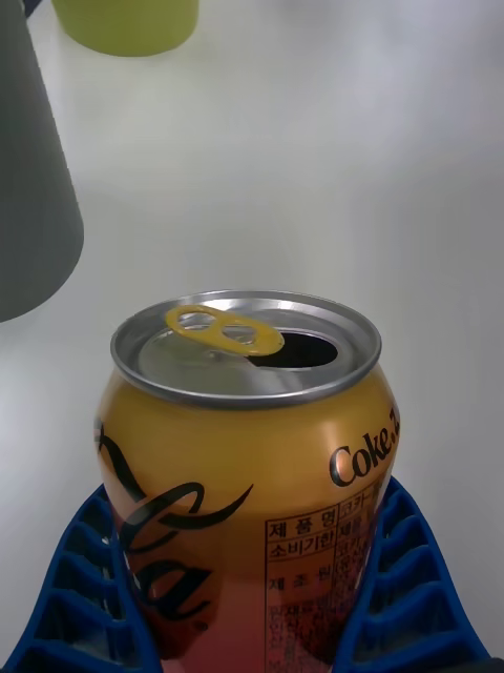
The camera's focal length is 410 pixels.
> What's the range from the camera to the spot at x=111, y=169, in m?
0.387
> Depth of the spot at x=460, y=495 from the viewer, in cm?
30.4
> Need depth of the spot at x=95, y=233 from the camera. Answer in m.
0.358
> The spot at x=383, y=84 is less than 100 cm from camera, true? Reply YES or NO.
YES
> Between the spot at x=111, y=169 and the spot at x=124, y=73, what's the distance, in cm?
13.6
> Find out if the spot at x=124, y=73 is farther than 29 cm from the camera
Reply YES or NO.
YES
